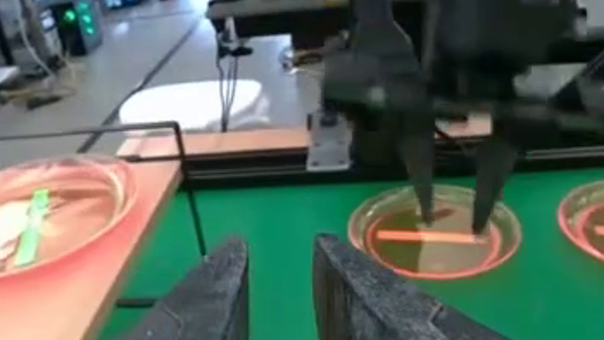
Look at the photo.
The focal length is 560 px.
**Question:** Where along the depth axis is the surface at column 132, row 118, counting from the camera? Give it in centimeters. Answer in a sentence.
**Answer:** The surface at column 132, row 118 sits 157.5 cm from the camera.

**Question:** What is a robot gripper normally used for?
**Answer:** It is used for grasping, holding and moving objects.

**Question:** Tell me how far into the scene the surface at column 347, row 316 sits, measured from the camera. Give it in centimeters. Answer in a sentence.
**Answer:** Seen from the camera, the surface at column 347, row 316 lies at a depth of 8.4 cm.

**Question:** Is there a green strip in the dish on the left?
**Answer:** Yes, a green strip lies in the left dish.

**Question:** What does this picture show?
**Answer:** A robot workspace with a green surface, see-through round dishes holding thin colored strips, and dark gripper fingers reaching in.

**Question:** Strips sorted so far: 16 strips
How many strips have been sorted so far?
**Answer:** 16 strips

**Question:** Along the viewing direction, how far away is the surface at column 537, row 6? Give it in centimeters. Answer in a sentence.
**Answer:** The depth of the surface at column 537, row 6 is 31.9 cm.

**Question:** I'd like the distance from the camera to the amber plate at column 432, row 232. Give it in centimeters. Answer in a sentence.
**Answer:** The distance from the camera to the amber plate at column 432, row 232 is 57.4 cm.

